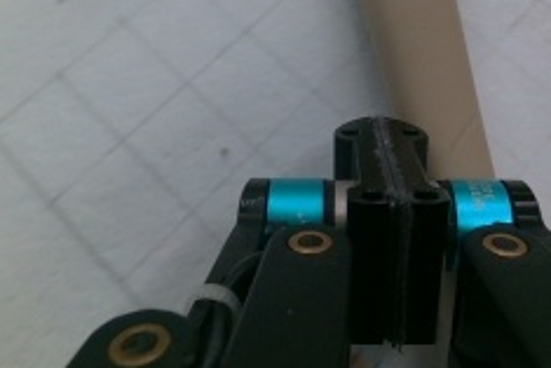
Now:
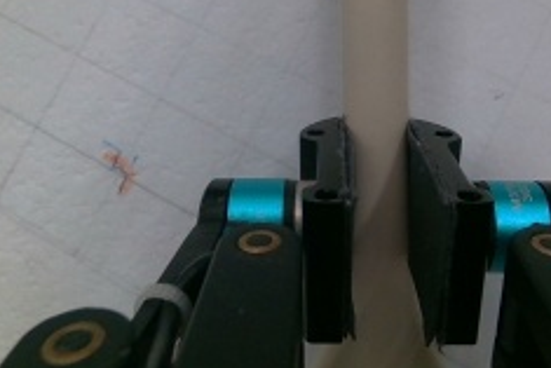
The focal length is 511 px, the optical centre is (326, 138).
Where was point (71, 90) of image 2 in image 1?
hidden
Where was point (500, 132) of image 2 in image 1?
out of view
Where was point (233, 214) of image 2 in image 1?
on the gripper
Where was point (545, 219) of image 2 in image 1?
on the gripper
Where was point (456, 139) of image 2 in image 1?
on the gripper
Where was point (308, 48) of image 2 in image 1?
out of view
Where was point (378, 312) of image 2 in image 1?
out of view
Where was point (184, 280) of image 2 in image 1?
on the gripper
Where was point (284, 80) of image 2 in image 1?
out of view
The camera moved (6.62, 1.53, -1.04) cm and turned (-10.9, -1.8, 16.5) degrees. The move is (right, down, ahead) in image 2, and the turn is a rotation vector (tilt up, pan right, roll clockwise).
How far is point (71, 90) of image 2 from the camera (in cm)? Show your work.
Match in image 1: hidden, so can't triangulate
Estimated depth ≈ 12.2 cm
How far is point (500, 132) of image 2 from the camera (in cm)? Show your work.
Match in image 1: out of view, so can't triangulate
Estimated depth ≈ 11.3 cm
